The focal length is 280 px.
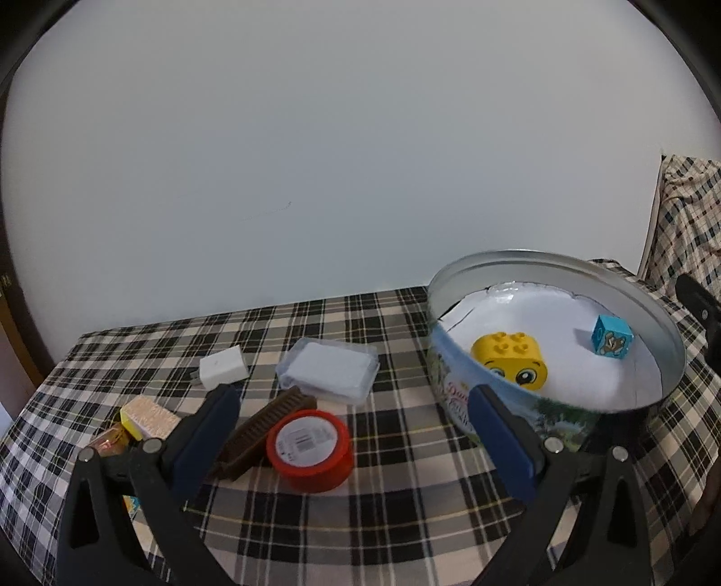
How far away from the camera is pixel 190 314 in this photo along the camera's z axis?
1.264 feet

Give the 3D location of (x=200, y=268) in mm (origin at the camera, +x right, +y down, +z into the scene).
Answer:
(-221, -59, 356)

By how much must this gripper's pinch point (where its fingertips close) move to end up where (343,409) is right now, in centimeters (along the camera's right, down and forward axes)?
(-0.7, 4.5, 8.0)

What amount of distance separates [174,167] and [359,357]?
34.9 centimetres

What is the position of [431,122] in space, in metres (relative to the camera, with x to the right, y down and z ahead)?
(0.100, -0.236, 0.282)

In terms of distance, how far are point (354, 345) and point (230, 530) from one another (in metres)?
0.183

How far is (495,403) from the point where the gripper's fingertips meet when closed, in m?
0.068

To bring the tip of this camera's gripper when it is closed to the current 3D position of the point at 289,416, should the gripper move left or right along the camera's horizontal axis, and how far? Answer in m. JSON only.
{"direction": "left", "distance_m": 0.043}

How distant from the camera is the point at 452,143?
295 millimetres

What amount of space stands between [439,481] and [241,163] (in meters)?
0.385

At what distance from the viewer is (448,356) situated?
6.76 inches

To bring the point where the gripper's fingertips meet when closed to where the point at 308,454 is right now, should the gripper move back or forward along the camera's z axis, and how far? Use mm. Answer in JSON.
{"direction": "forward", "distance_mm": 19}

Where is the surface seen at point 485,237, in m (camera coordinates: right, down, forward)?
(0.193, -0.104, 0.359)

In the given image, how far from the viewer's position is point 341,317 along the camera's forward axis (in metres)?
0.336

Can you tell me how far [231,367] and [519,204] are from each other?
0.431 meters

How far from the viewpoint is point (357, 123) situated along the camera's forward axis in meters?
0.282

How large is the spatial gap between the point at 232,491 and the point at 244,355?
163 millimetres

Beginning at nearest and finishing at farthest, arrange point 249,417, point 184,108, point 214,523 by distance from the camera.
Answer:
point 214,523 → point 249,417 → point 184,108

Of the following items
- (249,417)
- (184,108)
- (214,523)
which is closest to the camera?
(214,523)

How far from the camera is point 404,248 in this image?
36.3 centimetres

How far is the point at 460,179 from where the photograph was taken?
319 mm

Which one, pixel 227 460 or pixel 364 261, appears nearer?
pixel 227 460

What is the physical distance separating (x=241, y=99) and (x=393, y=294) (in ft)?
1.104

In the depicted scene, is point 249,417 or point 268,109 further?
point 268,109

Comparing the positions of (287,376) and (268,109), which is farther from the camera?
(268,109)

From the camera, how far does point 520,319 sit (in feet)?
0.883

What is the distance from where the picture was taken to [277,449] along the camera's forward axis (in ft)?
0.508
